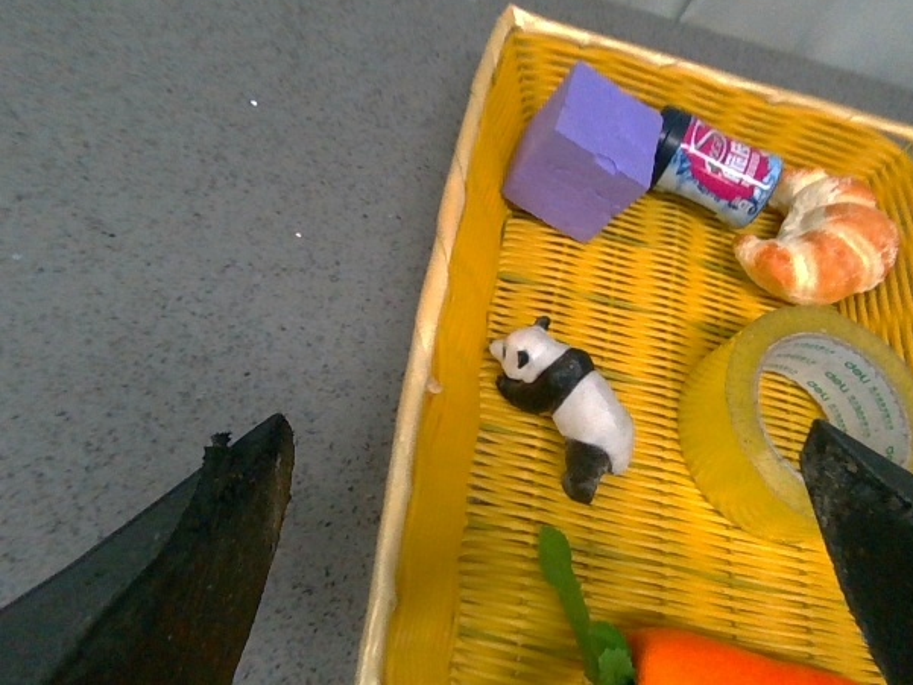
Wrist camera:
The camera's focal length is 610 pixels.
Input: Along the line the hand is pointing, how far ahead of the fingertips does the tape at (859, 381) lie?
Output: 6.9 inches
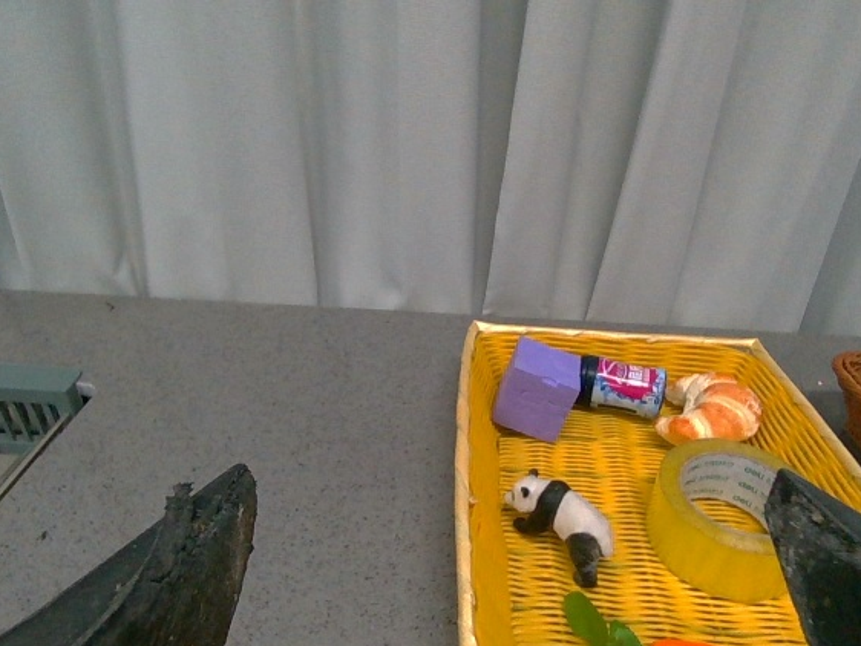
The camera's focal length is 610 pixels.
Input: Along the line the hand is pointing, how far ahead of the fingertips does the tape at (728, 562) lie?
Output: 7.9 inches
